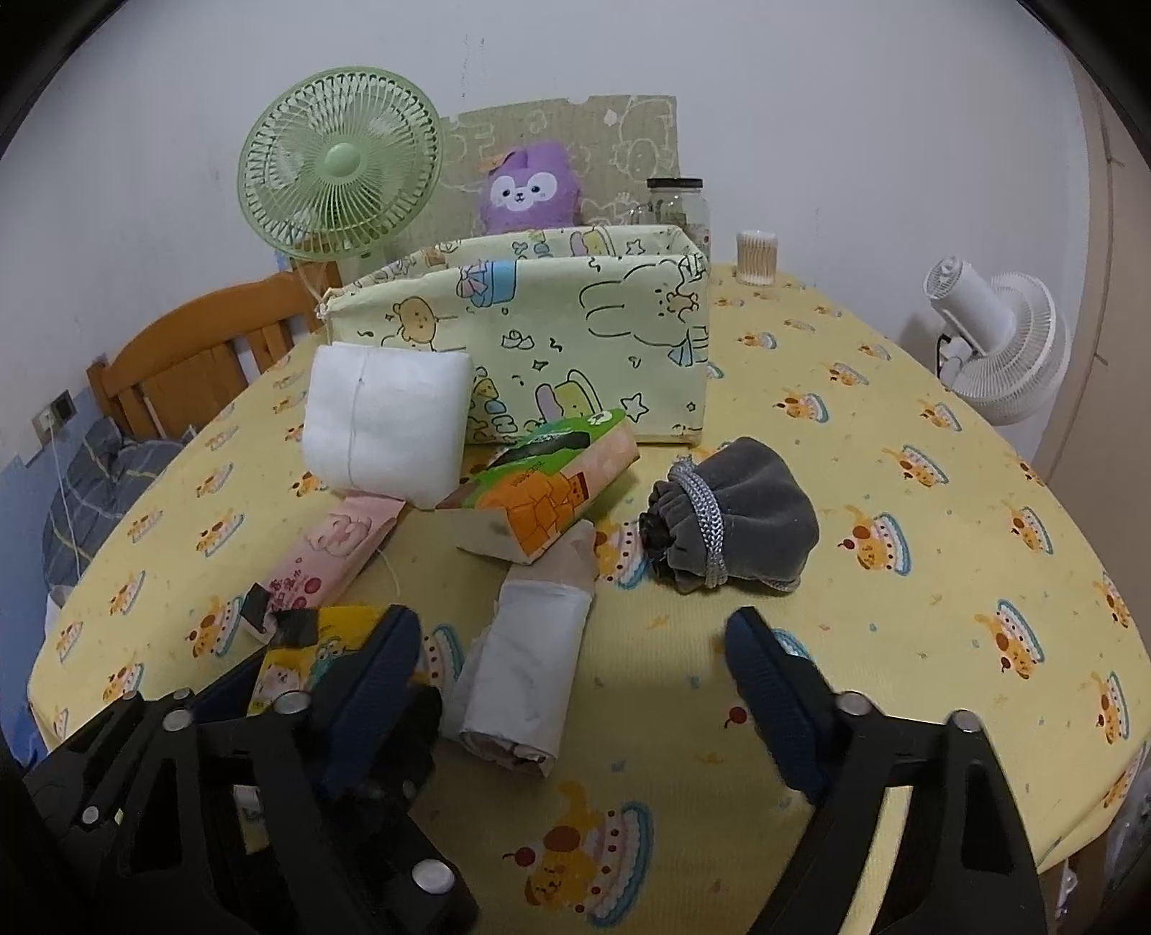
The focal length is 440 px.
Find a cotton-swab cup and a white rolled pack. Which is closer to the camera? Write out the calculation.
Cotton-swab cup: at (756, 255), depth ≈ 48.3 cm
White rolled pack: at (533, 669), depth ≈ 12.0 cm
Comparison: 12.0 < 48.3
Closer to the camera: white rolled pack
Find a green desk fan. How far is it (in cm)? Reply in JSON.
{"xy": [339, 165], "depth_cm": 28.8}
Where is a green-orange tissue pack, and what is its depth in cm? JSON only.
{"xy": [554, 489], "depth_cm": 15.1}
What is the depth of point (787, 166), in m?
0.48
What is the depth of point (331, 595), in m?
0.16
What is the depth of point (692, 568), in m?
0.14
